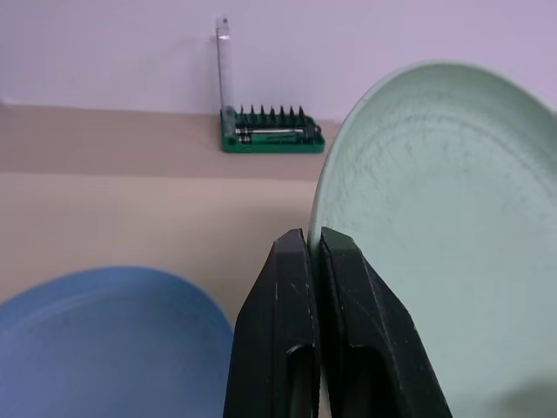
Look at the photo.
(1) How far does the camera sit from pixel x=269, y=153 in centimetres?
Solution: 50.9 centimetres
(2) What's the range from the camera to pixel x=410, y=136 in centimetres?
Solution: 14.8 centimetres
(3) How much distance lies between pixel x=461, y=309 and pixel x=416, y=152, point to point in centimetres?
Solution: 6.8 centimetres
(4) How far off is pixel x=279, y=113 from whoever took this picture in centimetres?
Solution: 57.4 centimetres
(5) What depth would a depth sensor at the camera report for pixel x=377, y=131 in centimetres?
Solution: 13.8 centimetres
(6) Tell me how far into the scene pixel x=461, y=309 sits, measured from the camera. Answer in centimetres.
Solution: 14.1 centimetres
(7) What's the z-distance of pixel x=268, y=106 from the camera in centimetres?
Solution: 58.4 centimetres
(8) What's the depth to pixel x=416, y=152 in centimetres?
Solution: 14.9 centimetres
